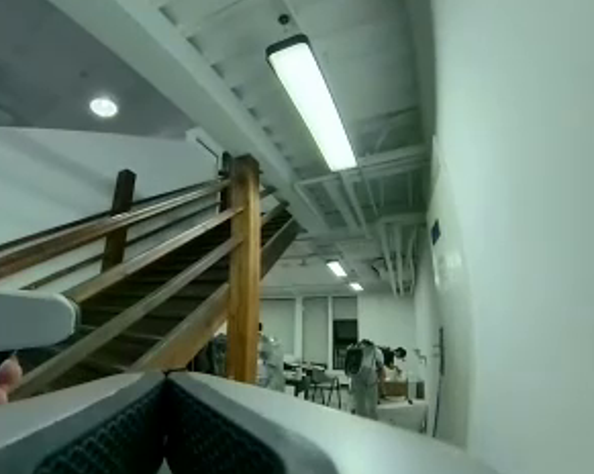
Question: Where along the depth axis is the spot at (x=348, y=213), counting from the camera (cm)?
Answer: 355

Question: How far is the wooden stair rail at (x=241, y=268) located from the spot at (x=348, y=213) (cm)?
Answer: 182

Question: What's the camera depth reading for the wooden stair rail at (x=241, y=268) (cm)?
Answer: 206

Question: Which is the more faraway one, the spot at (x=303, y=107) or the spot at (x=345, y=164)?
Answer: spot at (x=345, y=164)

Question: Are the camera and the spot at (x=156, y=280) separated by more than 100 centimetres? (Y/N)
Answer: Y.

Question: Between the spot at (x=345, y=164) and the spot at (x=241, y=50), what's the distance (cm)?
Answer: 111

